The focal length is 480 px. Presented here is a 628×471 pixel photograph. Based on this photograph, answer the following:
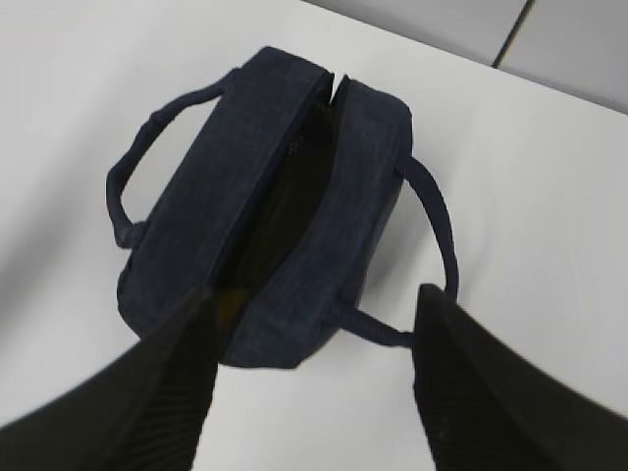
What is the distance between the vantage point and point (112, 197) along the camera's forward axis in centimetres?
34.4

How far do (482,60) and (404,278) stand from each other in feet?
0.921

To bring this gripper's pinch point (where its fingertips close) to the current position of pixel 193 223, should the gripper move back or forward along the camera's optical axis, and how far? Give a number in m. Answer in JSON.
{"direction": "forward", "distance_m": 0.167}

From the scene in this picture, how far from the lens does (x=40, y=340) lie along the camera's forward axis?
0.486 meters

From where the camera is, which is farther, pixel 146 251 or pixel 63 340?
pixel 63 340

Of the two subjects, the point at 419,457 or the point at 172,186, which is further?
the point at 419,457

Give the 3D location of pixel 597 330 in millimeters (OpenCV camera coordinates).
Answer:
(264, 105, 457)

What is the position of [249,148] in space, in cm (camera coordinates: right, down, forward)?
(-4.1, -4.3, 29.9)

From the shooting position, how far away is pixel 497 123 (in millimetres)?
519

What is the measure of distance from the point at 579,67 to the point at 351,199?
1.139ft

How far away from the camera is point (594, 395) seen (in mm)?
444

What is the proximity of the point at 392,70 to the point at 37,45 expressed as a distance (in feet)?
1.375

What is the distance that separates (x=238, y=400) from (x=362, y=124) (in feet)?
0.950

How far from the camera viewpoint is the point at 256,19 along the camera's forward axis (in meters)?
0.579

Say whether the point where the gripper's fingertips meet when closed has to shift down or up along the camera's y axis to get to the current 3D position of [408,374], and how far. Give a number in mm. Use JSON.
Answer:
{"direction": "down", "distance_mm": 121}

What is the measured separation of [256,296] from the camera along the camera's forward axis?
0.998 feet

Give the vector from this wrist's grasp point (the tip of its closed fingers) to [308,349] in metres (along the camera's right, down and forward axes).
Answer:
(-0.004, 0.057, 0.181)

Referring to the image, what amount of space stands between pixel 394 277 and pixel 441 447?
0.392m

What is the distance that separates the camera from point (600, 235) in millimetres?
479

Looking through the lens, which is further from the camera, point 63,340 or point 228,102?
point 63,340

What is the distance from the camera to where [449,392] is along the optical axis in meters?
0.092

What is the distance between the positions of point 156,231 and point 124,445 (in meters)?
0.235

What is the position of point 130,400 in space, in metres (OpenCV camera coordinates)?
(-0.028, 0.027, 0.073)

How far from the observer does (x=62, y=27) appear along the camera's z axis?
22.85 inches

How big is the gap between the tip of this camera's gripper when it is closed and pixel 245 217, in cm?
17.7
